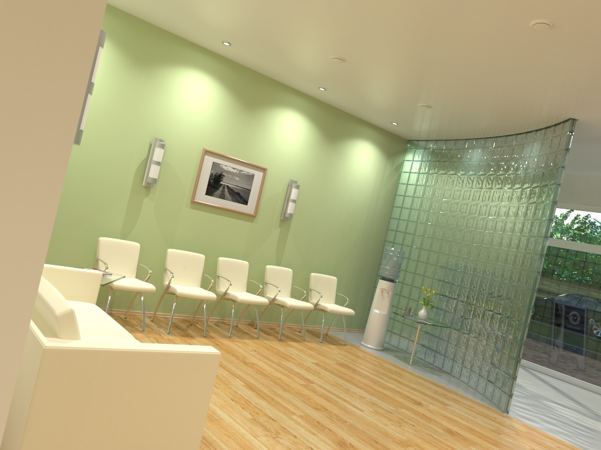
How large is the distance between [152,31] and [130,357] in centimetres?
459

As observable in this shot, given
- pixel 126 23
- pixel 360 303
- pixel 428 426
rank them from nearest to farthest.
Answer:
1. pixel 428 426
2. pixel 126 23
3. pixel 360 303

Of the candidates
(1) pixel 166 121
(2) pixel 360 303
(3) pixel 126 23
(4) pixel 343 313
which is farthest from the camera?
(2) pixel 360 303

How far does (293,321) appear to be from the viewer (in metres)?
7.80

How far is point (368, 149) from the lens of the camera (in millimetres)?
8273

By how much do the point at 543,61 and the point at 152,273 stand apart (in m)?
4.75

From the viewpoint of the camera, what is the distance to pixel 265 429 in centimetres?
375

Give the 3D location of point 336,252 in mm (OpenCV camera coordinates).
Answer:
(555, 436, 8141)

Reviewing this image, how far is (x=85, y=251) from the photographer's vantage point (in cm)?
580

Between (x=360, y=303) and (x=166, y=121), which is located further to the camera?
(x=360, y=303)

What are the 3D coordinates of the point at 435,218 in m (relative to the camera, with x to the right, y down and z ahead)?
(2.08, -0.09, 8.00)

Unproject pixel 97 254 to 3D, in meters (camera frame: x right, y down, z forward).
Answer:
(-2.21, 0.32, 5.67)

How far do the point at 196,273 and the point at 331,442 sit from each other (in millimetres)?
3156

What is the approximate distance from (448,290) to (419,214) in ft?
4.58

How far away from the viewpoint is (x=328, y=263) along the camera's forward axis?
808 centimetres

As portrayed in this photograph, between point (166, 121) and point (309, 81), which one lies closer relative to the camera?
point (166, 121)

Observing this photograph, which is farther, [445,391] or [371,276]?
[371,276]

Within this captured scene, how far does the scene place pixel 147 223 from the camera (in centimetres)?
620

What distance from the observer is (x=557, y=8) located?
141 inches

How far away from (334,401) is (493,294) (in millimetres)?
2915

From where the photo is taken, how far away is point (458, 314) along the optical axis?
720 centimetres

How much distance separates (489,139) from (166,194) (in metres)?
4.52

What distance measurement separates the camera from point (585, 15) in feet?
11.8
